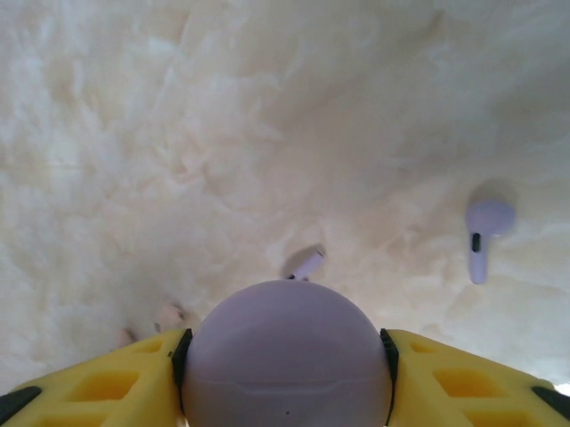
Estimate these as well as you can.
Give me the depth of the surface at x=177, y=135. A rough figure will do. ~22 cm
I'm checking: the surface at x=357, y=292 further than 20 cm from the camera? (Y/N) N
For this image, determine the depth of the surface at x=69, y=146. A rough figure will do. ~28 cm
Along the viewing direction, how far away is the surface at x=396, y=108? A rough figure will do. ~15 cm
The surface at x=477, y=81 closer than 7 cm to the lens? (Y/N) N
